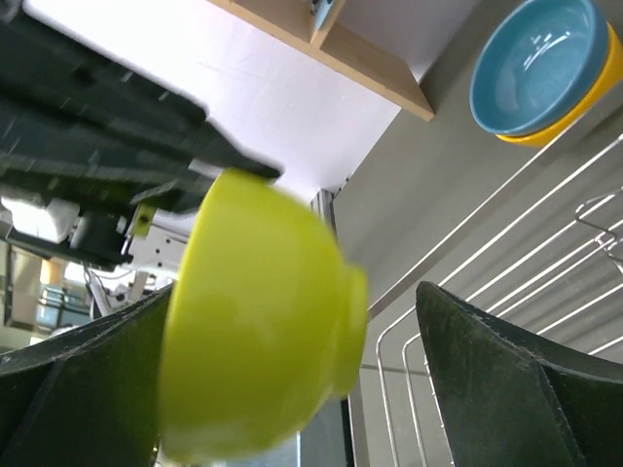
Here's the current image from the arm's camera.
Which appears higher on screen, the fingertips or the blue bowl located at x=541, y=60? The blue bowl located at x=541, y=60
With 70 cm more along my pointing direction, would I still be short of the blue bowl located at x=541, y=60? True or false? False
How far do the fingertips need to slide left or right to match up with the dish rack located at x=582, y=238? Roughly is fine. Right: 23 cm
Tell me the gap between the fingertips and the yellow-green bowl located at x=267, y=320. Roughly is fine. Approx. 4 cm
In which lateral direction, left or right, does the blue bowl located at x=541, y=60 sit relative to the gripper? Right
